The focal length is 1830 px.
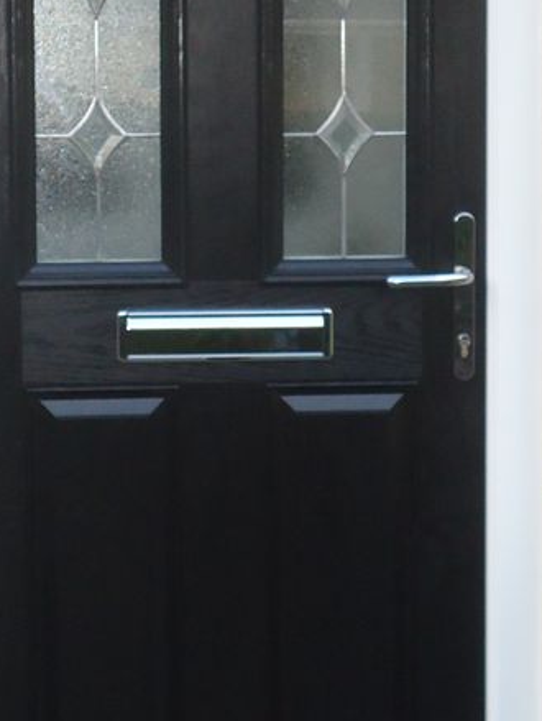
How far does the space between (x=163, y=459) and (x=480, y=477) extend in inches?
21.9

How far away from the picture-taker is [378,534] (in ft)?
10.7

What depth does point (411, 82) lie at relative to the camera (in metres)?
3.17

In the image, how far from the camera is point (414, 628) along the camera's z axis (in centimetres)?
330

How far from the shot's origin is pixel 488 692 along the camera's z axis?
331cm

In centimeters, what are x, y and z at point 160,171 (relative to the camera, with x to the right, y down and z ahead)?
(-19, -33, 317)

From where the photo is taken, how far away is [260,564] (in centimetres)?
327

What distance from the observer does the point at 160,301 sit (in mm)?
3174

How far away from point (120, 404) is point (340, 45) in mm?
735

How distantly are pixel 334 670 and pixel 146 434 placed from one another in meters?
0.54

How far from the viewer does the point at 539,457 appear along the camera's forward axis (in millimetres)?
3227

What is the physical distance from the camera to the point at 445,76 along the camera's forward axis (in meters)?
3.15

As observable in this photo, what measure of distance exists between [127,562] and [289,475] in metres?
0.32

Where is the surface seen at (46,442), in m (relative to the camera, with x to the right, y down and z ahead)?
(-0.39, 0.14, 3.19)

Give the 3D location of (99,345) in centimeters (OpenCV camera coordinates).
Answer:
(-30, -3, 317)

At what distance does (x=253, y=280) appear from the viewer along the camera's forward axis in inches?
125

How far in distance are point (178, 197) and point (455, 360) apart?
0.56 metres

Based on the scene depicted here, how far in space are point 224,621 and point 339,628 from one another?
0.67ft
